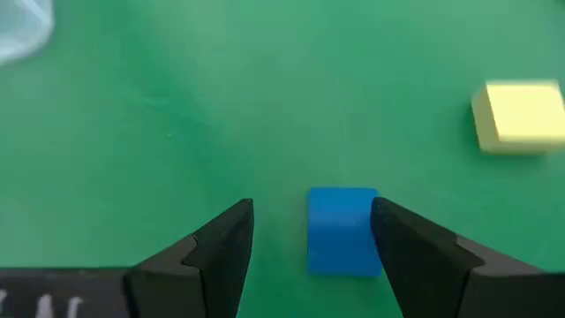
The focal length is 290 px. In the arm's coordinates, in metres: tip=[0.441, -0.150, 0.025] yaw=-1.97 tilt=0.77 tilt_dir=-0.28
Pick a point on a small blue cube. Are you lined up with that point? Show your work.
Small blue cube: at (343, 231)
Where the gripper would land, going straight down: (311, 213)
Offset right in the picture ≈ 0.013 m
Offset up in the picture ≈ -0.008 m
Picture right, in the arm's axes = (cos(yaw), sin(yaw)) = (cos(-1.97), sin(-1.97)) = (-0.389, -0.921)
Picture up, in the arm's axes = (-sin(yaw), cos(yaw)) = (0.921, -0.389)
Move = offset right * picture right + offset up * picture up = 0.013 * (-0.389, -0.921) + (-0.008) * (0.921, -0.389) = (-0.012, -0.009) m
New position = tip + move = (0.441, -0.150) + (-0.012, -0.009) = (0.429, -0.159) m
Distance to move = sqrt((-0.012)^2 + (-0.009)^2) = 0.015 m
Lined up (within 0.02 m)? 0.015 < 0.02, so yes
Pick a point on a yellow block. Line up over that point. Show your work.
Yellow block: at (520, 117)
Where the gripper would land, going straight down: (311, 213)
Offset right in the picture ≈ 0.097 m
Offset up in the picture ≈ 0.043 m
Picture right, in the arm's axes = (cos(yaw), sin(yaw)) = (cos(-1.97), sin(-1.97)) = (-0.389, -0.921)
Picture up, in the arm's axes = (-sin(yaw), cos(yaw)) = (0.921, -0.389)
Move = offset right * picture right + offset up * picture up = 0.097 * (-0.389, -0.921) + 0.043 * (0.921, -0.389) = (0.002, -0.106) m
New position = tip + move = (0.441, -0.150) + (0.002, -0.106) = (0.443, -0.256) m
Distance to move = sqrt(0.002^2 + (-0.106)^2) = 0.106 m
Already lined up (within 0.02 m)? 0.106 >= 0.02, so no
